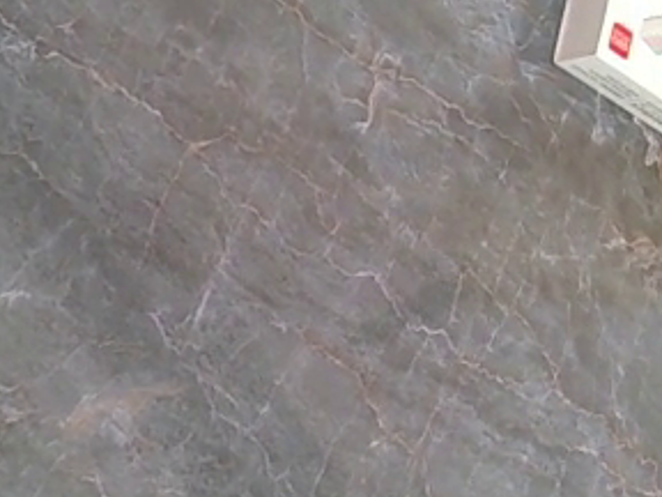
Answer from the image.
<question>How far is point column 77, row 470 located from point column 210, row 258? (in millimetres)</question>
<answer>About 55mm.</answer>
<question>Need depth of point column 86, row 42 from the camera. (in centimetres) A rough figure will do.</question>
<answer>About 19cm.</answer>
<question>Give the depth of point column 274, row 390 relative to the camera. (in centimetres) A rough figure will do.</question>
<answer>About 21cm.</answer>
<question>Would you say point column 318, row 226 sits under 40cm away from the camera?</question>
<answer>Yes.</answer>
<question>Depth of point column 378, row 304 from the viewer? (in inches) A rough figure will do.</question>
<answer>About 9in.</answer>
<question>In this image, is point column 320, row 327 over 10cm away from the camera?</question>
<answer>Yes.</answer>
